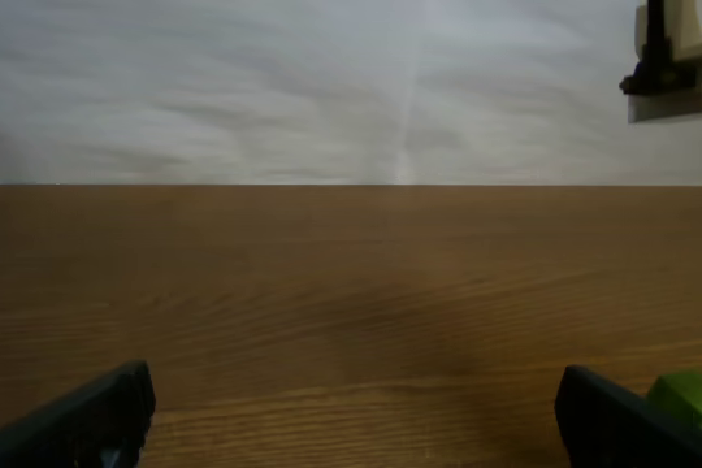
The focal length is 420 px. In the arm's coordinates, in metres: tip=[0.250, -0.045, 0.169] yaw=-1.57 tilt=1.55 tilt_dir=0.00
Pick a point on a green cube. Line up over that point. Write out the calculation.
Green cube: at (684, 394)
Going straight down, the gripper lands: below the image
Error right in the image ≈ 0.181 m
Error up in the image ≈ 0.100 m
Image right, in the arm's axes = (cos(yaw), sin(yaw)) = (cos(-1.57), sin(-1.57)) = (0.001, -1.000)
Image up, in the arm's axes = (-sin(yaw), cos(yaw)) = (1.000, 0.001)
Move = error right × image right + error up × image up = 0.181 × (0.001, -1.000) + 0.100 × (1.000, 0.001) = (0.100, -0.181) m
Goal = tip + move = (0.250, -0.045) + (0.100, -0.181) = (0.350, -0.226) m
Length of the move = √(0.100² + (-0.181)²) = 0.207 m
Lined up before moving (within 0.02 m)? 0.207 ≥ 0.02, so no
